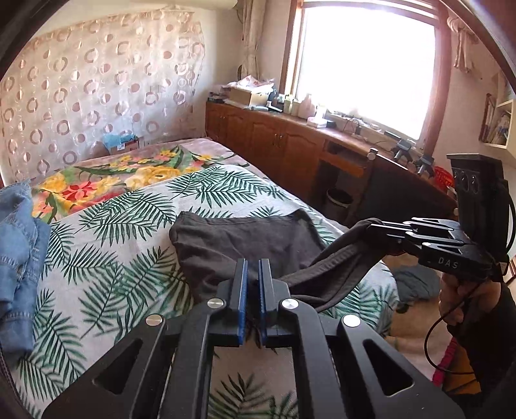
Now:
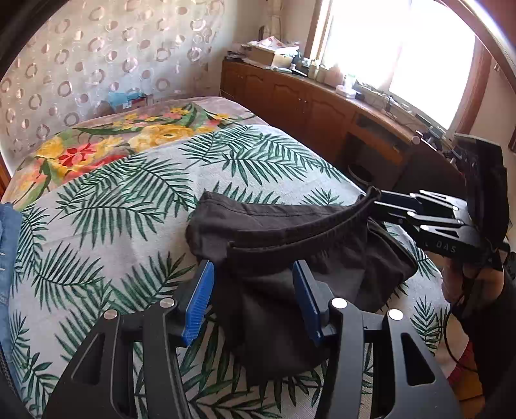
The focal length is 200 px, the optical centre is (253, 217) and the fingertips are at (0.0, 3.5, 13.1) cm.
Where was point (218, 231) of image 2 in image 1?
[188, 231]
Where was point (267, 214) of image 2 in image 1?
[221, 223]
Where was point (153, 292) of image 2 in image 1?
[149, 267]
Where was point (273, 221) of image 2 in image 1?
[225, 227]
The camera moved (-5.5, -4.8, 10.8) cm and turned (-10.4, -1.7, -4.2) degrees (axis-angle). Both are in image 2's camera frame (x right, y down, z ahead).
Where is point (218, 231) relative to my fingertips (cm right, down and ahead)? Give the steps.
In image 1: (188, 231)
Lens distortion: small
Without the rotation = (188, 231) rotated by (10.4, 1.7, 4.2) degrees = (195, 190)
Disparity in y = 190 - 231 = -41 px
Pixels from centre = 190 - 217 = -27 px
Depth = (focal length * move down - pixels from centre * move ahead) / disparity = (200 * (-4.8) - (-27) * 10.8) / (-41) = (-960 - (-291.6)) / (-41) = -668.4 / (-41) = 16.3 cm
Right of the camera = (x - centre x) * depth / focal length = (218 - 253) * 16.3 / 200 = -2.9 cm
Down from the camera = (y - centre y) * depth / focal length = (231 - 217) * 16.3 / 200 = 1.1 cm
From the fingertips = (right, down, depth) - fingertips = (-2.9, 1.1, 16.3) - (0.0, 3.5, 13.1) = (-2.9, -2.4, 3.2) cm
Between the fingers? no
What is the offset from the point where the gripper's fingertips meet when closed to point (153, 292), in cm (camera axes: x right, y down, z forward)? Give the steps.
In image 1: (149, 267)
Lens distortion: large, but it has little effect on this depth
Without the rotation = (149, 267) rotated by (10.4, 1.7, 4.2) degrees = (157, 222)
Disparity in y = 222 - 292 = -70 px
Pixels from centre = 222 - 217 = 5 px
Depth = (focal length * move down - pixels from centre * move ahead) / disparity = (200 * (-4.8) - 5 * 10.8) / (-70) = (-960 - 54) / (-70) = -1014 / (-70) = 14.5 cm
Right of the camera ~ -8.5 cm
Down from the camera ~ 6.3 cm
From the fingertips = (right, down, depth) - fingertips = (-8.5, 6.3, 14.5) - (0.0, 3.5, 13.1) = (-8.5, 2.8, 1.4) cm
Between the fingers? no
